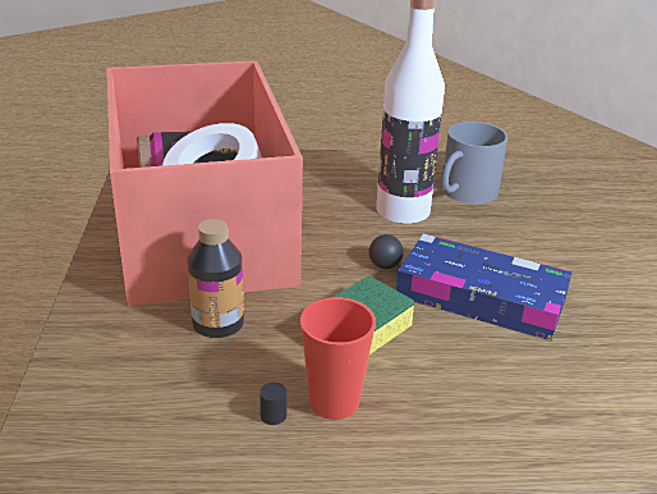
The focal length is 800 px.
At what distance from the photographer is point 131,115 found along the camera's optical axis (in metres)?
1.10

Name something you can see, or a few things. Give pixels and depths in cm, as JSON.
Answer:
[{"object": "ball", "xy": [386, 251], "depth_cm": 96.2}, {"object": "mug", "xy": [472, 163], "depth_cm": 110.0}, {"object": "box", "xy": [485, 286], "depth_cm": 89.9}, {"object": "bottle", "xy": [215, 282], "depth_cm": 83.0}]

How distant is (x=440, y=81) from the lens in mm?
995

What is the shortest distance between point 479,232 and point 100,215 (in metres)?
0.51

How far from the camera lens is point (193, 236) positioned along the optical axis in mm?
883

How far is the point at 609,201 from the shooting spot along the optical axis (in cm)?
115.2

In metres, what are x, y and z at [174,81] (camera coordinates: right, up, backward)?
(-0.208, 0.224, -1.087)

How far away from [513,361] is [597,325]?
0.13m

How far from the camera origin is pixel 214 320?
85.7cm

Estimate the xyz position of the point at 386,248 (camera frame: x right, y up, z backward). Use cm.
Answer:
(7.0, -0.2, -96.2)

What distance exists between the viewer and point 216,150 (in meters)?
1.01

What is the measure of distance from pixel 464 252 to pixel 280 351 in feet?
0.85

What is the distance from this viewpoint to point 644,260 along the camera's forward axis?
1.02 meters

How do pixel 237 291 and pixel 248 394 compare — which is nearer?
pixel 248 394

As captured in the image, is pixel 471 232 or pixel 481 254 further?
pixel 471 232

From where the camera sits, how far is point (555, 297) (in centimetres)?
88.4

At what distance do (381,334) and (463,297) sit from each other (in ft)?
0.37

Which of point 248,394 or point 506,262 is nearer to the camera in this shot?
point 248,394
